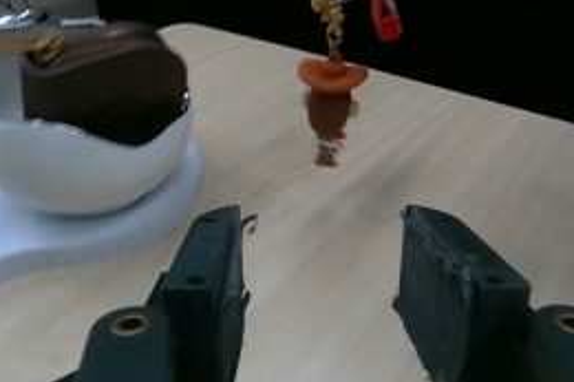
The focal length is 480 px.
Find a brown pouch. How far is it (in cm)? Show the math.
Location: (104, 76)
Edges: (23, 82), (186, 82)
Size in the image = 186 - 23 = 163 px
True size ≈ 8.4 cm
Distance = focal length × true size / size in the image = 480 × 8.4 / 163 = 24.7 cm
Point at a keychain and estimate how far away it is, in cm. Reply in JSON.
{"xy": [332, 76], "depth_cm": 27.9}
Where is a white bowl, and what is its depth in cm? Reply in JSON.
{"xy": [71, 173], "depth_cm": 24.5}
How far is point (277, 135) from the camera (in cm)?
40.6
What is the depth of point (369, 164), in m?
0.372
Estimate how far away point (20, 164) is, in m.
0.239
